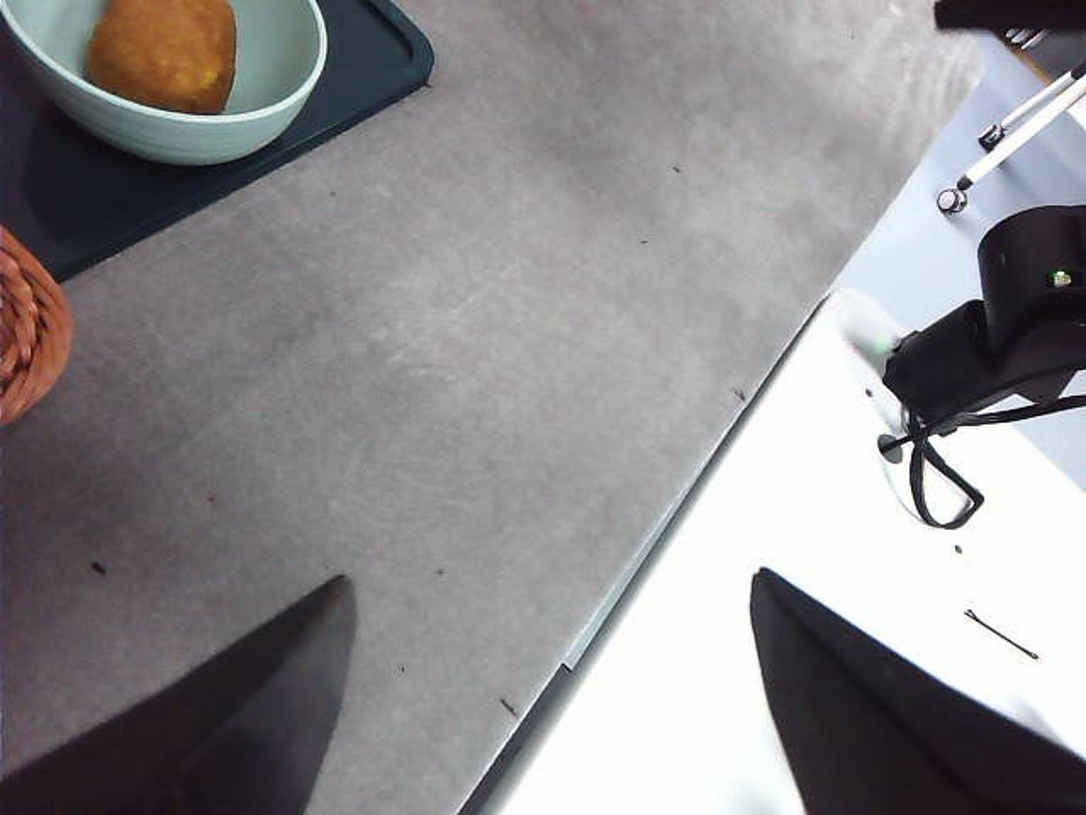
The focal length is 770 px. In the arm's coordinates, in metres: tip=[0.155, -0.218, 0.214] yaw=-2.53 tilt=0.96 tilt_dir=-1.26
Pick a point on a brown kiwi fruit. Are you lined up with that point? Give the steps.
Brown kiwi fruit: pixel (163, 51)
Spot straight below the gripper: (353, 752)
Error right in the picture ≈ -0.119 m
Error up in the picture ≈ 0.247 m
Picture right, in the arm's axes = (cos(yaw), sin(yaw)) = (cos(-2.53), sin(-2.53)) = (-0.819, -0.574)
Picture up, in the arm's axes = (-sin(yaw), cos(yaw)) = (0.574, -0.819)
Move = error right × picture right + error up × picture up = -0.119 × (-0.819, -0.574) + 0.247 × (0.574, -0.819) = (0.239, -0.134) m
Target = tip + move = (0.155, -0.218) + (0.239, -0.134) = (0.394, -0.352) m
Distance to move = √(0.239² + (-0.134)²) = 0.274 m
Lined up (within 0.02 m)? 0.274 ≥ 0.02, so no
